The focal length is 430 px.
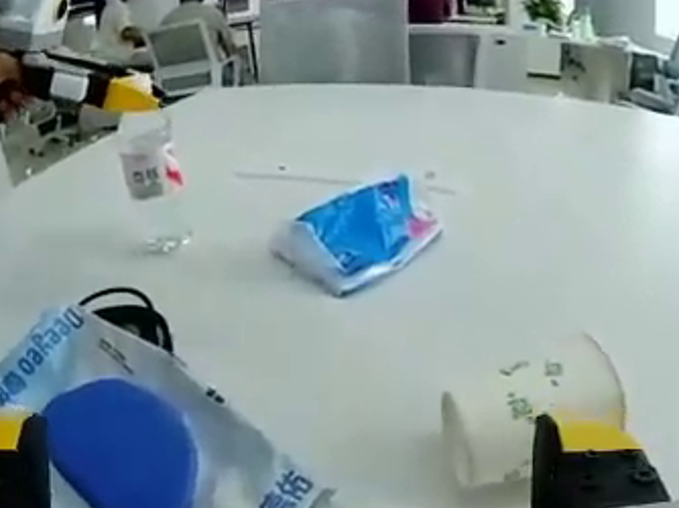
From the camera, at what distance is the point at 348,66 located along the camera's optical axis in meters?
1.16

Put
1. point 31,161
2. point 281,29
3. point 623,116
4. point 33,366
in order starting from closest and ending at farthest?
point 33,366
point 623,116
point 281,29
point 31,161

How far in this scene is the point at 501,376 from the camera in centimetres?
20.3

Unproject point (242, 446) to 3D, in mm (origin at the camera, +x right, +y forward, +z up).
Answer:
(-50, 219, -108)

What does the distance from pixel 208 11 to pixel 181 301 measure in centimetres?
259.1

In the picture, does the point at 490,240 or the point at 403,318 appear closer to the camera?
the point at 403,318

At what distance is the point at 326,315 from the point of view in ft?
1.11

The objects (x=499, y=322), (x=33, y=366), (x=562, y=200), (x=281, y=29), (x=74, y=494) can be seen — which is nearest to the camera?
(x=74, y=494)

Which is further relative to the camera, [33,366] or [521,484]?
[33,366]

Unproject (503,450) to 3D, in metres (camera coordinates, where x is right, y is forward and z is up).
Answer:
(0.081, 0.181, -0.093)

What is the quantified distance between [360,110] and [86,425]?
30.19 inches

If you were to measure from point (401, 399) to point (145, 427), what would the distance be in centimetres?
15.9

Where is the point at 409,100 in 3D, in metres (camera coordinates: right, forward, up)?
(0.162, 0.901, 0.334)

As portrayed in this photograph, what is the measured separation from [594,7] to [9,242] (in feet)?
17.56

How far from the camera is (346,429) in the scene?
0.25m

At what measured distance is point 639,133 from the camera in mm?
723

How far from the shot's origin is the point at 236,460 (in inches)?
8.41

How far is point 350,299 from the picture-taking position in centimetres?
35.3

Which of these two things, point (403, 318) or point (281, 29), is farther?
point (281, 29)

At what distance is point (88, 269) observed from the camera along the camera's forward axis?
0.40 metres

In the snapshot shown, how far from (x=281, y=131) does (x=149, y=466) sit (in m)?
0.65

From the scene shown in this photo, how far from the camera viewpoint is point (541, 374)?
19.4 centimetres

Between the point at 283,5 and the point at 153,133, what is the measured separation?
38.94 inches
